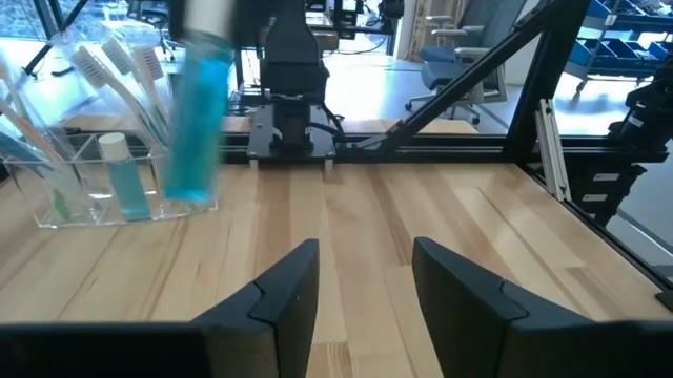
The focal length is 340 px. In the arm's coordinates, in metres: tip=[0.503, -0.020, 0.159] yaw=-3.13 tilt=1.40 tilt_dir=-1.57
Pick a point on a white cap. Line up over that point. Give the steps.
White cap: at (113, 141)
Where the gripper would land: below the picture
Error right in the picture ≈ -0.227 m
Error up in the picture ≈ 0.224 m
Picture right, in the arm's axes = (cos(yaw), sin(yaw)) = (cos(-3.13), sin(-3.13)) = (-1.000, -0.012)
Picture up, in the arm's axes = (-sin(yaw), cos(yaw)) = (0.012, -1.000)
Move = error right · picture right + error up · picture up = -0.227 · (-1.000, -0.012) + 0.224 · (0.012, -1.000) = (0.230, -0.221) m
New position = tip + move = (0.503, -0.020) + (0.230, -0.221) = (0.733, -0.241) m
Length of the move = √(0.230² + (-0.221)²) = 0.319 m
Lined up before the move (within 0.02 m)? 0.319 ≥ 0.02, so no
